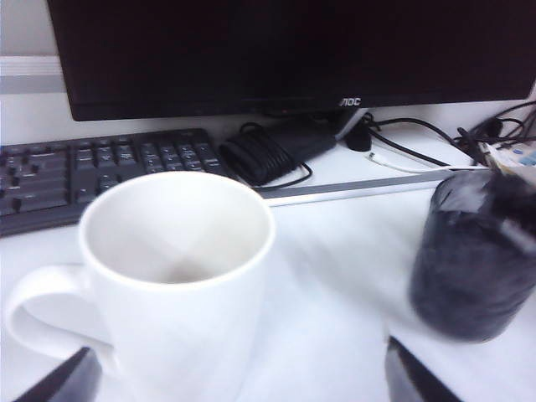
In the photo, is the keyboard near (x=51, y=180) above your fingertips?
Yes.

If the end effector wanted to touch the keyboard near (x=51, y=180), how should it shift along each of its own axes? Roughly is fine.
Shift 8 in left, 3 in down and 10 in forward.

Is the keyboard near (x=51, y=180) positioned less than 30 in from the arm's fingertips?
Yes.

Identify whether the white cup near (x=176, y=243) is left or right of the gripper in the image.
The answer is left.

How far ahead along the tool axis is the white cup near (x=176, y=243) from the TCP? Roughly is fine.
Approximately 4 in.

